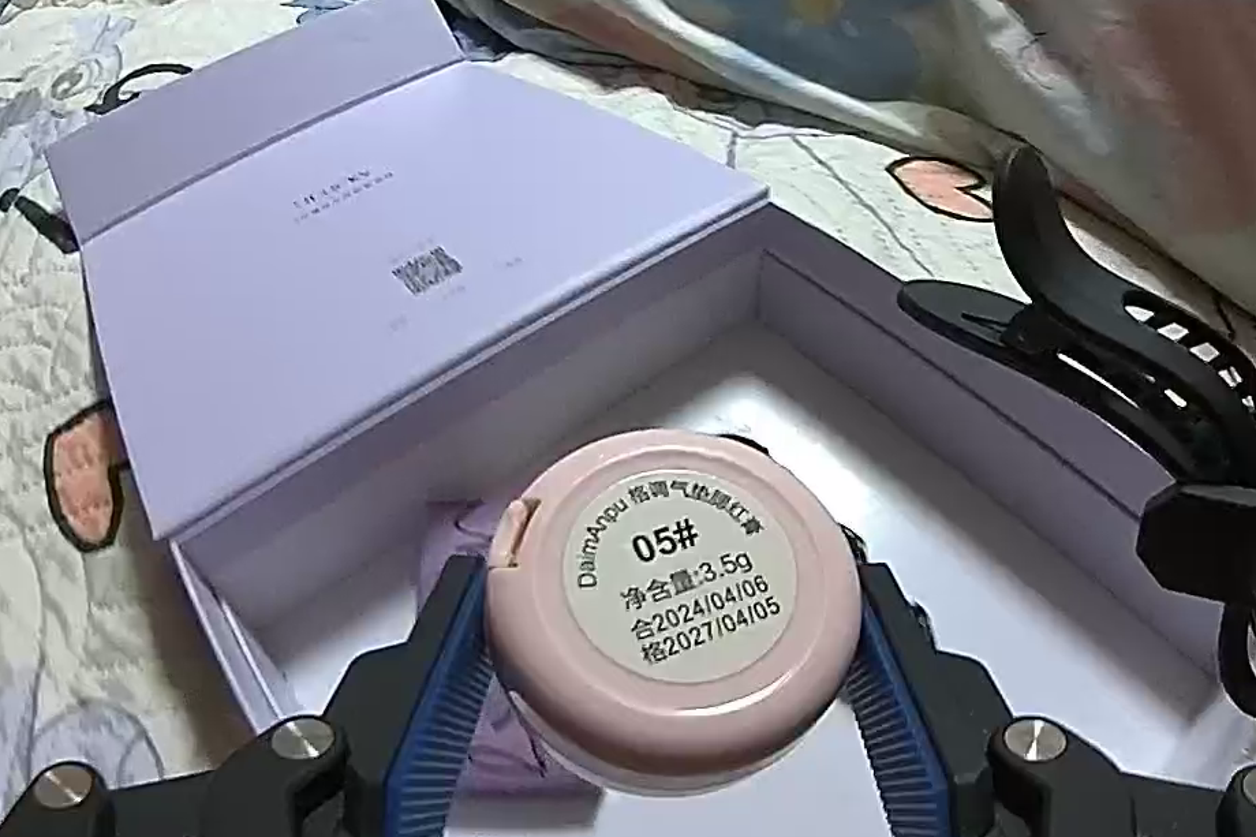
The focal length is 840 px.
What gripper opening do I need for the pink round compact? Roughly is fine.
2 inches.
Depth of the pink round compact from the viewer? Roughly is fine.
4 inches.
